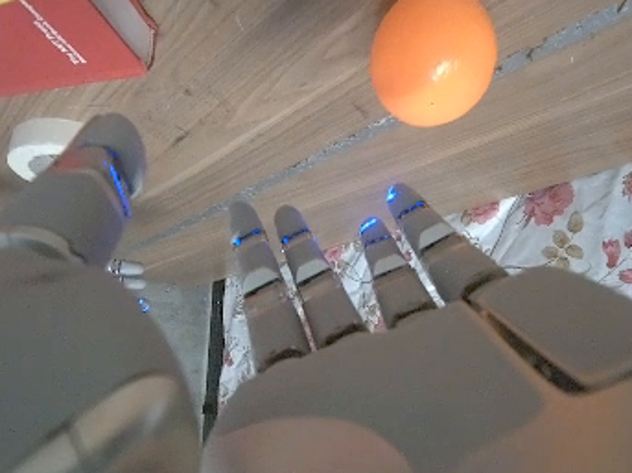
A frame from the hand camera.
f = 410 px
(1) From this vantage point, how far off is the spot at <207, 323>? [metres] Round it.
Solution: 1.06 m
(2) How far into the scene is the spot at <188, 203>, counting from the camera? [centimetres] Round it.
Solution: 57 cm
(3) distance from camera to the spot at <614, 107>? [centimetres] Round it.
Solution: 36 cm
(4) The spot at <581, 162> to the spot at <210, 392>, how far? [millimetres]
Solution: 879 mm
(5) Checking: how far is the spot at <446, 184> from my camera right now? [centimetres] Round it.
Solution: 51 cm
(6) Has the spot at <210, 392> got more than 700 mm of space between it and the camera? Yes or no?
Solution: yes
